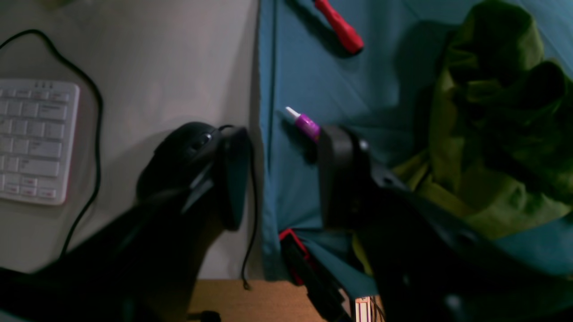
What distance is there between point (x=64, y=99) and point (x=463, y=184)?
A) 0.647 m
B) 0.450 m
B
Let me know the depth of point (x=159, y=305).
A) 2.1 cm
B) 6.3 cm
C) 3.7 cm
B
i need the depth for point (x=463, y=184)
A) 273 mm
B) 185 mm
A
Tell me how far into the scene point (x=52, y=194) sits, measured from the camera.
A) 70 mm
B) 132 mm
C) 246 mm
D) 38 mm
C
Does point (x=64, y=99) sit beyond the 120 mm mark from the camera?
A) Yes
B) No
A
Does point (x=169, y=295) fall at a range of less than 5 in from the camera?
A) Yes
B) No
A
